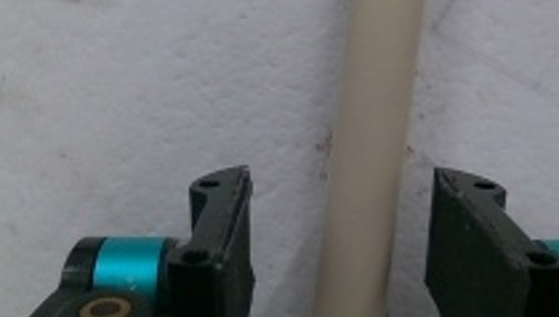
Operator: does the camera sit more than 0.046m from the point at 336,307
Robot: Yes.
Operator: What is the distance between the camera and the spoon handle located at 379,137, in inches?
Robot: 4.7in.
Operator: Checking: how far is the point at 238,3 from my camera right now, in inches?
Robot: 5.1in.
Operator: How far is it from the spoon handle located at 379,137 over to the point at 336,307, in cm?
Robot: 3.5cm.
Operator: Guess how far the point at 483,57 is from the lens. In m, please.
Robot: 0.121m.
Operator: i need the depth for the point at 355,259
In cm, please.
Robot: 11.3cm.
